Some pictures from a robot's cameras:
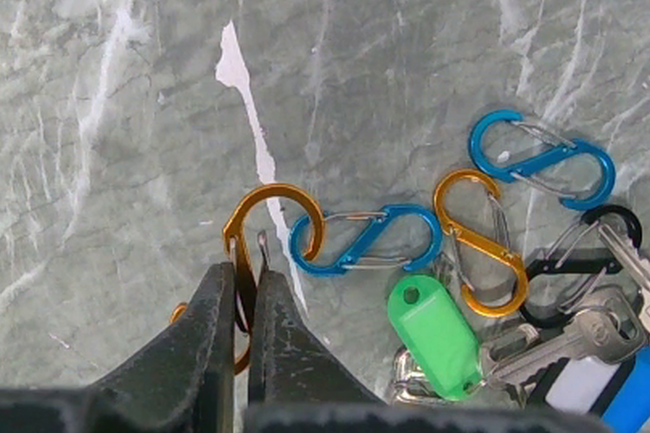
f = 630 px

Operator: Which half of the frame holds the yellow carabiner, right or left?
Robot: Right.
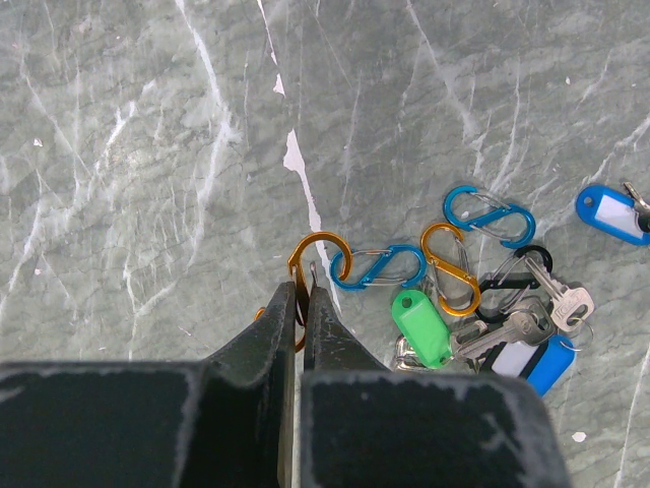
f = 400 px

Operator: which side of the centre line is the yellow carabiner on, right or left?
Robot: Right.
